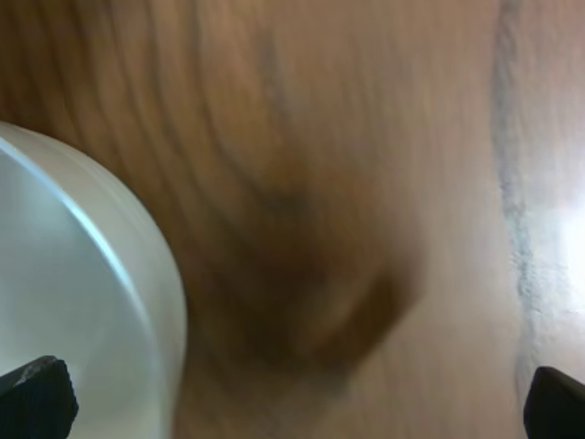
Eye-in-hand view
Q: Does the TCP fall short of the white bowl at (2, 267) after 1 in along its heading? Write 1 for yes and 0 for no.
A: 1
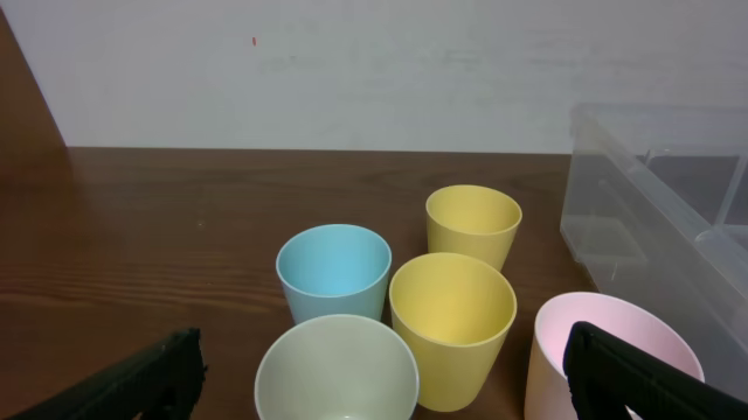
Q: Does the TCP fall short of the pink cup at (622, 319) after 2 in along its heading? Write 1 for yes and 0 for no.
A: 1
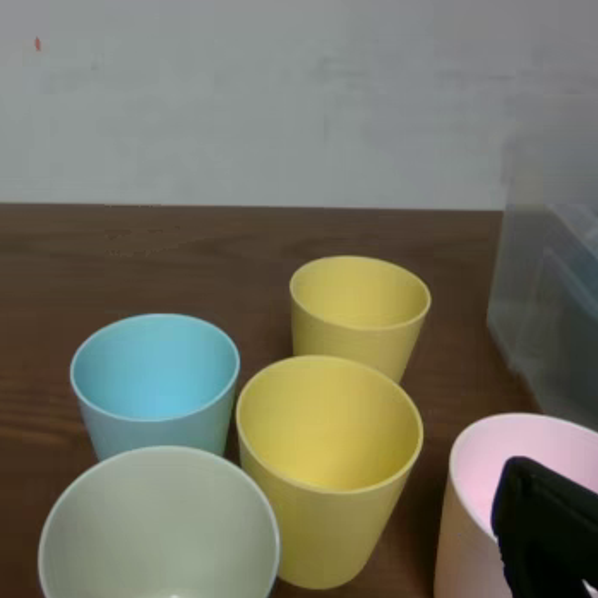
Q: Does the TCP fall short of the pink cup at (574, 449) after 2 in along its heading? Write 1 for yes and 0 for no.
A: 1
